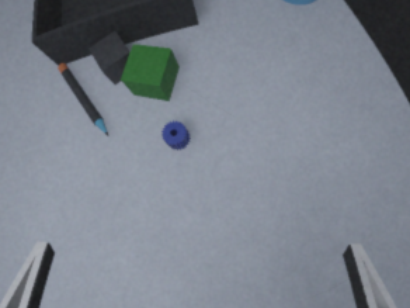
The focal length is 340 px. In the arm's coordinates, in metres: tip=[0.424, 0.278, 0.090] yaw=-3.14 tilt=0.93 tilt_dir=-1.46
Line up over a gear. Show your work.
Gear: at (180, 138)
Where the gripper would land if lowered vertically: (229, 238)
Gap right in the image ≈ -0.040 m
Gap up in the image ≈ 0.082 m
Image right, in the arm's axes = (cos(yaw), sin(yaw)) = (cos(-3.14), sin(-3.14)) = (-1.000, -0.002)
Image up, in the arm's axes = (-sin(yaw), cos(yaw)) = (0.002, -1.000)
Move = gap right * image right + gap up * image up = -0.040 * (-1.000, -0.002) + 0.082 * (0.002, -1.000) = (0.040, -0.082) m
Goal = tip + move = (0.424, 0.278) + (0.040, -0.082) = (0.464, 0.196) m
Distance to move = sqrt(0.040^2 + (-0.082)^2) = 0.091 m
Lined up already (within 0.02 m)? 0.091 >= 0.02, so no
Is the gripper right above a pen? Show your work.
Pen: at (82, 97)
Where the gripper would land if lowered vertically: (229, 238)
Gap right in the image ≈ -0.144 m
Gap up in the image ≈ 0.131 m
Image right, in the arm's axes = (cos(yaw), sin(yaw)) = (cos(-3.14), sin(-3.14)) = (-1.000, -0.002)
Image up, in the arm's axes = (-sin(yaw), cos(yaw)) = (0.002, -1.000)
Move = gap right * image right + gap up * image up = -0.144 * (-1.000, -0.002) + 0.131 * (0.002, -1.000) = (0.144, -0.131) m
Goal = tip + move = (0.424, 0.278) + (0.144, -0.131) = (0.568, 0.147) m
Distance to move = sqrt(0.144^2 + (-0.131)^2) = 0.195 m
Lined up (within 0.02 m)? 0.195 >= 0.02, so no
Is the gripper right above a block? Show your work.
Block: at (111, 57)
Where the gripper would land if lowered vertically: (229, 238)
Gap right in the image ≈ -0.105 m
Gap up in the image ≈ 0.160 m
Image right, in the arm's axes = (cos(yaw), sin(yaw)) = (cos(-3.14), sin(-3.14)) = (-1.000, -0.002)
Image up, in the arm's axes = (-sin(yaw), cos(yaw)) = (0.002, -1.000)
Move = gap right * image right + gap up * image up = -0.105 * (-1.000, -0.002) + 0.160 * (0.002, -1.000) = (0.105, -0.160) m
Goal = tip + move = (0.424, 0.278) + (0.105, -0.160) = (0.529, 0.118) m
Distance to move = sqrt(0.105^2 + (-0.160)^2) = 0.191 m
Lined up (within 0.02 m)? 0.191 >= 0.02, so no
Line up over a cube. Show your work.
Cube: at (151, 72)
Where the gripper would land if lowered vertically: (229, 238)
Gap right in the image ≈ -0.064 m
Gap up in the image ≈ 0.138 m
Image right, in the arm's axes = (cos(yaw), sin(yaw)) = (cos(-3.14), sin(-3.14)) = (-1.000, -0.002)
Image up, in the arm's axes = (-sin(yaw), cos(yaw)) = (0.002, -1.000)
Move = gap right * image right + gap up * image up = -0.064 * (-1.000, -0.002) + 0.138 * (0.002, -1.000) = (0.064, -0.138) m
Goal = tip + move = (0.424, 0.278) + (0.064, -0.138) = (0.488, 0.140) m
Distance to move = sqrt(0.064^2 + (-0.138)^2) = 0.152 m
Lined up already (within 0.02 m)? 0.152 >= 0.02, so no
